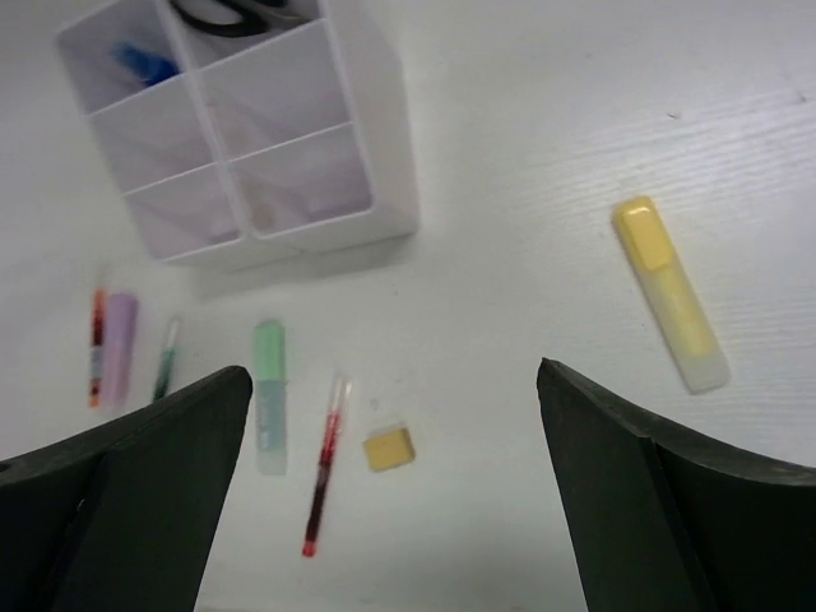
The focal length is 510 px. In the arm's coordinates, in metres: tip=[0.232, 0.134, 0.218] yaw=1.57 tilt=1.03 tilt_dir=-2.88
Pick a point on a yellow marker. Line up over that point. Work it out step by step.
Yellow marker: at (641, 230)
Going straight down, the gripper lands at: (524, 367)
Offset right in the picture ≈ 0.075 m
Offset up in the picture ≈ 0.080 m
Picture right, in the arm's axes = (cos(yaw), sin(yaw)) = (cos(1.57), sin(1.57)) = (0.001, 1.000)
Picture up, in the arm's axes = (-sin(yaw), cos(yaw)) = (-1.000, 0.001)
Move = offset right × picture right + offset up × picture up = 0.075 × (0.001, 1.000) + 0.080 × (-1.000, 0.001) = (-0.080, 0.075) m
Target = tip + move = (0.232, 0.134) + (-0.080, 0.075) = (0.152, 0.209) m
Distance to move = √((-0.080)² + 0.075²) = 0.110 m
Lined up to begin with (within 0.02 m)? 0.110 ≥ 0.02, so no
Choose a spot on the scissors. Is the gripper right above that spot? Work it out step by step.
Scissors: at (278, 18)
Going straight down, the gripper lands at: (524, 367)
Offset right in the picture ≈ -0.124 m
Offset up in the picture ≈ 0.216 m
Picture right, in the arm's axes = (cos(yaw), sin(yaw)) = (cos(1.57), sin(1.57)) = (0.001, 1.000)
Picture up, in the arm's axes = (-sin(yaw), cos(yaw)) = (-1.000, 0.001)
Move = offset right × picture right + offset up × picture up = -0.124 × (0.001, 1.000) + 0.216 × (-1.000, 0.001) = (-0.216, -0.124) m
Target = tip + move = (0.232, 0.134) + (-0.216, -0.124) = (0.016, 0.010) m
Distance to move = √((-0.216)² + (-0.124)²) = 0.249 m
Lined up (within 0.02 m)? 0.249 ≥ 0.02, so no
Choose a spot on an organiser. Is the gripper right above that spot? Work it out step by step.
Organiser: at (268, 153)
Going straight down, the gripper lands at: (524, 367)
Offset right in the picture ≈ -0.134 m
Offset up in the picture ≈ 0.133 m
Picture right, in the arm's axes = (cos(yaw), sin(yaw)) = (cos(1.57), sin(1.57)) = (0.001, 1.000)
Picture up, in the arm's axes = (-sin(yaw), cos(yaw)) = (-1.000, 0.001)
Move = offset right × picture right + offset up × picture up = -0.134 × (0.001, 1.000) + 0.133 × (-1.000, 0.001) = (-0.133, -0.134) m
Target = tip + move = (0.232, 0.134) + (-0.133, -0.134) = (0.099, 0.000) m
Distance to move = √((-0.133)² + (-0.134)²) = 0.189 m
Lined up (within 0.02 m)? 0.189 ≥ 0.02, so no
